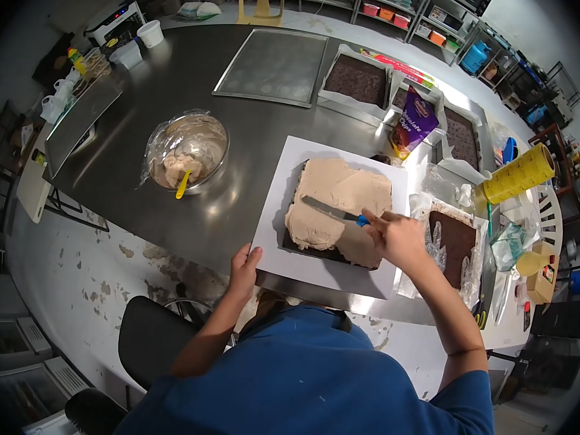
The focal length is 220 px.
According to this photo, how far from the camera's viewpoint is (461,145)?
0.602 metres

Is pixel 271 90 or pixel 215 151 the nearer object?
pixel 215 151

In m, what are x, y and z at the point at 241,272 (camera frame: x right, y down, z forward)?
(-0.088, 0.099, 0.388)

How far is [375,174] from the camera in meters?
0.436

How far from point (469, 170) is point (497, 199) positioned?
0.185m

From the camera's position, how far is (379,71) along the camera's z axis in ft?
2.142

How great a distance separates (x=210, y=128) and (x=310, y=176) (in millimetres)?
307

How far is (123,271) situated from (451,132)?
197.7 cm

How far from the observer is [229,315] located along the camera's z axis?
0.356 m

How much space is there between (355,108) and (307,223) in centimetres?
39.9

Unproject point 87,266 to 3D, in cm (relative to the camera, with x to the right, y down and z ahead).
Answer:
(-160.2, 38.3, 117.9)

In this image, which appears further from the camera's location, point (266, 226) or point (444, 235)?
point (444, 235)

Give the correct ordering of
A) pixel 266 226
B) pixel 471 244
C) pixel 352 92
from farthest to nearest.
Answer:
pixel 352 92, pixel 471 244, pixel 266 226

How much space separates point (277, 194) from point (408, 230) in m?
0.264

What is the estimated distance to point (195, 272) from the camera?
3.993 feet

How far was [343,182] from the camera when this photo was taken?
1.396 ft

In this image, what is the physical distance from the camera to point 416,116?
1.510ft

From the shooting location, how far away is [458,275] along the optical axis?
50.3 cm

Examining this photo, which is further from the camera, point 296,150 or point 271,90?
point 271,90

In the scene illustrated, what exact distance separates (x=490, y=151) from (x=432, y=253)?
0.642 metres

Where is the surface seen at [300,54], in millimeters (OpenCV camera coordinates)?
(41, -620, 681)

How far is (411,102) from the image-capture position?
46.1 centimetres

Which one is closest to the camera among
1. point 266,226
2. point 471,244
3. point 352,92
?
point 266,226
